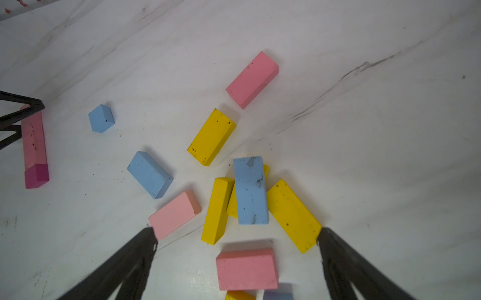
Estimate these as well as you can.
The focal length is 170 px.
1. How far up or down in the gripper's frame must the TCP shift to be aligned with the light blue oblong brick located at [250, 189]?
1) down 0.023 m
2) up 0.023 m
1
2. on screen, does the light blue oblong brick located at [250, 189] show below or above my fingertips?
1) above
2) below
1
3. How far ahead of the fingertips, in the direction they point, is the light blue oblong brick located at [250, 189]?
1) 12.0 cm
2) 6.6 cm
2
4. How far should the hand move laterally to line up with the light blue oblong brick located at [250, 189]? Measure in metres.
Right 0.014 m
